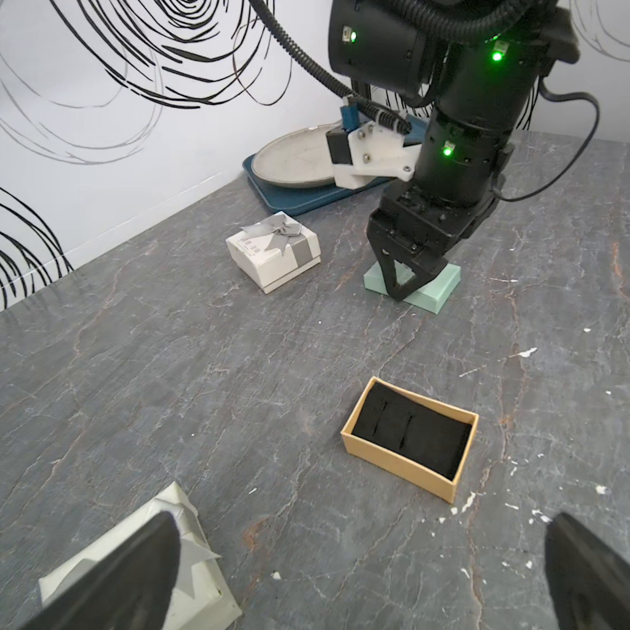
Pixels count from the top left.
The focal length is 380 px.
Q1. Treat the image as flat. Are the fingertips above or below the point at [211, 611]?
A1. Above

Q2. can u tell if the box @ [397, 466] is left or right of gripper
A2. Right

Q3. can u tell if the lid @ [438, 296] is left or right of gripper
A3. Right

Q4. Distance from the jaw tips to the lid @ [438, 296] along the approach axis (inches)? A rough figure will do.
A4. 10 in

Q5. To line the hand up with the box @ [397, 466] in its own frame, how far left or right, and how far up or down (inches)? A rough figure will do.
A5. Right 1 in, down 4 in

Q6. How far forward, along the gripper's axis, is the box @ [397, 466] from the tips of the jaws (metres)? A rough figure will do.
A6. 0.11 m

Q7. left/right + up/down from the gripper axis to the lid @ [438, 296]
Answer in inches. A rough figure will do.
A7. Right 3 in, down 2 in

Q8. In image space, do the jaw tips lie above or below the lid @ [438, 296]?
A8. Below

